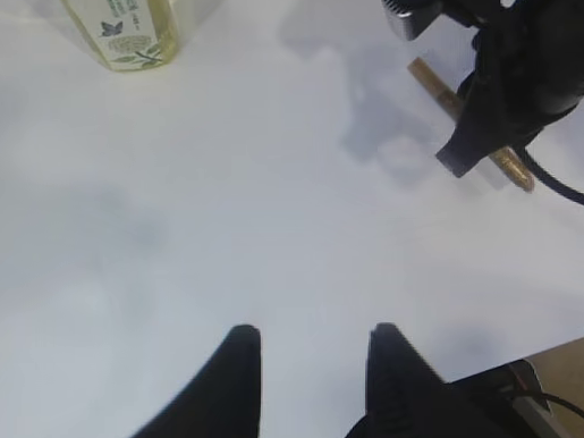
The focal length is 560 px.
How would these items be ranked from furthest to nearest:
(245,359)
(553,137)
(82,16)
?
1. (553,137)
2. (82,16)
3. (245,359)

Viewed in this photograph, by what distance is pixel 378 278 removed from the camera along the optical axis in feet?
1.378

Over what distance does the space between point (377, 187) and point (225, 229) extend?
0.121 meters

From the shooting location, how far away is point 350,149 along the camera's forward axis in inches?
17.01

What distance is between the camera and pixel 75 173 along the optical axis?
414mm

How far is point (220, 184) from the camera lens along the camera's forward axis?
1.380ft

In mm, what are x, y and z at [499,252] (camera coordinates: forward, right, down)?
(430, 161, 26)

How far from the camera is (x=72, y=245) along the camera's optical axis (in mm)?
406

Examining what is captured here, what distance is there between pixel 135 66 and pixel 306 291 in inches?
8.25

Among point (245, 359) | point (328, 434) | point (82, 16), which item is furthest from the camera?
point (328, 434)

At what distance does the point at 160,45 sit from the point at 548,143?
309mm

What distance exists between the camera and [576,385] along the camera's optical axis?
1.113m

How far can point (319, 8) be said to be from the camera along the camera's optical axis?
44.7 cm

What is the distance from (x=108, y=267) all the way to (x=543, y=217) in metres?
0.333

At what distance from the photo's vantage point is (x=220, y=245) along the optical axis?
414 mm

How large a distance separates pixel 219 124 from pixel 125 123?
0.228 feet

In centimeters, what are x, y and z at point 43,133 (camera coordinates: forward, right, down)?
(41.6, -18.2, -6.3)

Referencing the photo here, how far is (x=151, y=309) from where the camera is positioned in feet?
1.326

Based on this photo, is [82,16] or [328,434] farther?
[328,434]

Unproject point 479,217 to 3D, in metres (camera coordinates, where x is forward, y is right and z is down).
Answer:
(0.433, 0.146, -0.001)

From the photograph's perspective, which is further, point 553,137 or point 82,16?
point 553,137

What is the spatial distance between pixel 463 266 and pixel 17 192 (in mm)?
334

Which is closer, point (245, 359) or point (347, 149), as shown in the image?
point (245, 359)
